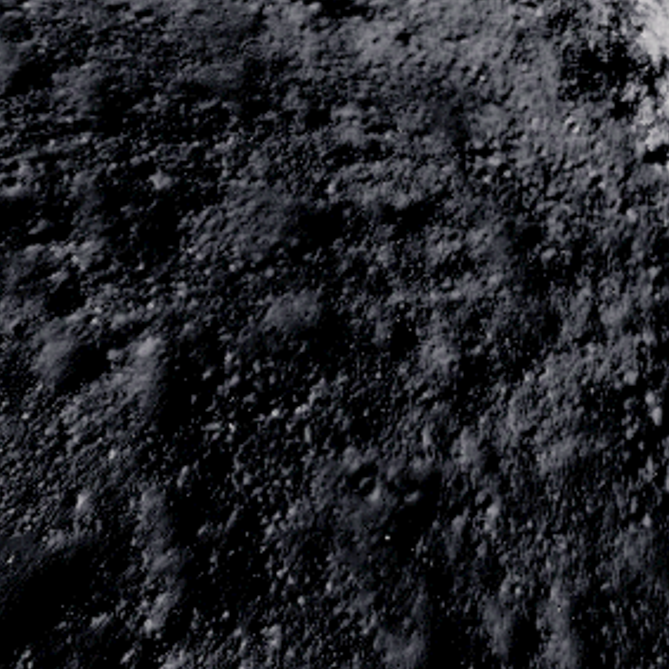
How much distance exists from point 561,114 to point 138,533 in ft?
42.6

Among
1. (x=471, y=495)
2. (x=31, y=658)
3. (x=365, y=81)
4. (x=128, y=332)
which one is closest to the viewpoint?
(x=31, y=658)

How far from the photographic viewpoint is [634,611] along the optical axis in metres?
9.70

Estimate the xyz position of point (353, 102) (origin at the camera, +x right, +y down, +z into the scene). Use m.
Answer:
(0.39, -3.95, 12.76)

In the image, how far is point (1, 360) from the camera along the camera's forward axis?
8106 mm

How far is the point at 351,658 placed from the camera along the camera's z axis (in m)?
7.89

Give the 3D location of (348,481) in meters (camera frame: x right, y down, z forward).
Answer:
(0.22, 1.70, 8.98)

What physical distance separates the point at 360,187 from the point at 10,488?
6.57 metres

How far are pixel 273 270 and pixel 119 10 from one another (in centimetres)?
471

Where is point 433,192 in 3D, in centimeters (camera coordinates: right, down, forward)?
(172, -240, 1249)

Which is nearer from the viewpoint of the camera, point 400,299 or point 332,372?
point 332,372

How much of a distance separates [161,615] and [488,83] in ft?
39.7

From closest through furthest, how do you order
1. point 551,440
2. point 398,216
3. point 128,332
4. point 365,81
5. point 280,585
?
point 280,585 < point 128,332 < point 551,440 < point 398,216 < point 365,81

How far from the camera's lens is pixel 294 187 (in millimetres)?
11095

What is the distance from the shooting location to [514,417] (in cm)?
1065

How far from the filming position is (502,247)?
12570 millimetres

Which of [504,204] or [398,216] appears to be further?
[504,204]

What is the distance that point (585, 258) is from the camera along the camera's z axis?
13637 millimetres

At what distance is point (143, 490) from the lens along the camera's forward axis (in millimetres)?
7989

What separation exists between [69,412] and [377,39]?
30.9ft

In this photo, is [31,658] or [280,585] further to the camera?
[280,585]

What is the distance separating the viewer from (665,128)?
63.3ft

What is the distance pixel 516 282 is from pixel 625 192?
214 inches
